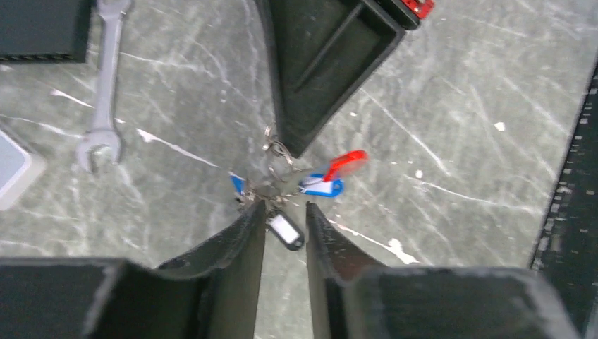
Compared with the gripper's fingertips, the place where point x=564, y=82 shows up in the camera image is higher.
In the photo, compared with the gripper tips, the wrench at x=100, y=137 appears higher.
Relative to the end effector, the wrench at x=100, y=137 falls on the left.
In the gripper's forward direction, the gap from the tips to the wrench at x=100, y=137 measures 6in.
